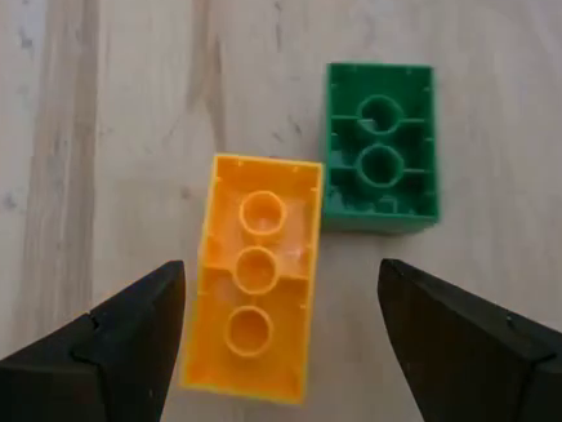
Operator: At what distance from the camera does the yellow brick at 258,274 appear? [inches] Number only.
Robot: 4.1
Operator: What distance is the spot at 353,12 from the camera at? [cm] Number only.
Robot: 16.1
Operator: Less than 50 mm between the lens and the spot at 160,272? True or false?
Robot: False.
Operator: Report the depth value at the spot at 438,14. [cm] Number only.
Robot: 16.2
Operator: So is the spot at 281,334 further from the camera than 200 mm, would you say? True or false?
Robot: False.
